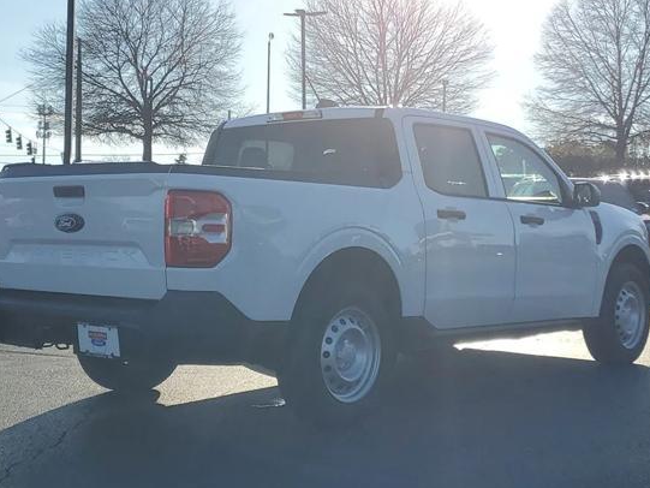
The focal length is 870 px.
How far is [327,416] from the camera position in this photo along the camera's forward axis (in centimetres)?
505

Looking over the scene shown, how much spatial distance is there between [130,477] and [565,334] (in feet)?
21.4

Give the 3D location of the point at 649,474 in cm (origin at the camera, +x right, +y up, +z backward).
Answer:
(169, -120, -452)

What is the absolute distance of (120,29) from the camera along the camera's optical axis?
39236mm

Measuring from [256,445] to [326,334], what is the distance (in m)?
0.75

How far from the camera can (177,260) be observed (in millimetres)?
4369

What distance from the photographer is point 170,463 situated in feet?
15.2

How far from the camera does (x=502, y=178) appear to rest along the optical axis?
21.3 feet

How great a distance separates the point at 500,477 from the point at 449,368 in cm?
297

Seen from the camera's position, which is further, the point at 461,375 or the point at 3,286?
the point at 461,375

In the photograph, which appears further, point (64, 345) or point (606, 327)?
point (606, 327)

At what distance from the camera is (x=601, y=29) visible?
4219 cm

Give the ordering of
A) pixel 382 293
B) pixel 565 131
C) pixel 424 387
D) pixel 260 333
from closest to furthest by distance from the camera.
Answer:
pixel 260 333 → pixel 382 293 → pixel 424 387 → pixel 565 131

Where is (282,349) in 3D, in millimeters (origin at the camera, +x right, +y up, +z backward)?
(-231, -578, -4766)

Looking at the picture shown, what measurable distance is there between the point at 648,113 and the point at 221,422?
4182cm

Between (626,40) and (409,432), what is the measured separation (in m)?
41.0

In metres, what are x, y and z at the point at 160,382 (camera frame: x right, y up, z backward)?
(-1.22, -1.02, -6.40)

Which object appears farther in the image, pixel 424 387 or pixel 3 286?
pixel 424 387

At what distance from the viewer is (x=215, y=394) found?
247 inches

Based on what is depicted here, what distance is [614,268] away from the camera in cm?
748

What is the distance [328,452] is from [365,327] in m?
0.88

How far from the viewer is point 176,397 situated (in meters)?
6.19

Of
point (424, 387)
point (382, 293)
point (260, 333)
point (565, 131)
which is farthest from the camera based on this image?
point (565, 131)
